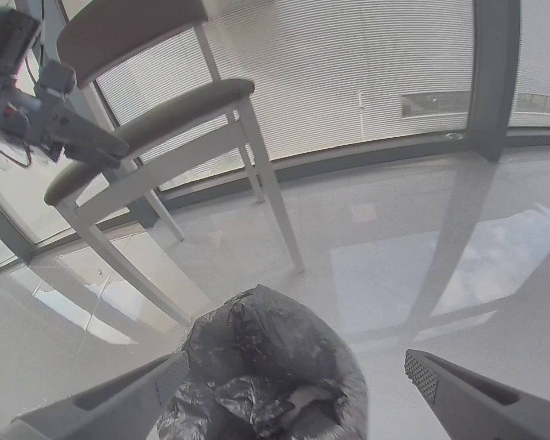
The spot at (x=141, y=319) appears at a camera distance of 24.1 inches.
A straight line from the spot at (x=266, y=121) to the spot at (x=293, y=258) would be 21.9 inches long.
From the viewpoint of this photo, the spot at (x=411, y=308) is 16.1 inches away.
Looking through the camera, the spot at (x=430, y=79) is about 26.1 inches away.
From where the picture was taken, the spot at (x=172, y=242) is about 33.6 inches away.
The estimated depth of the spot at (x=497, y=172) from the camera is 23.7 inches.
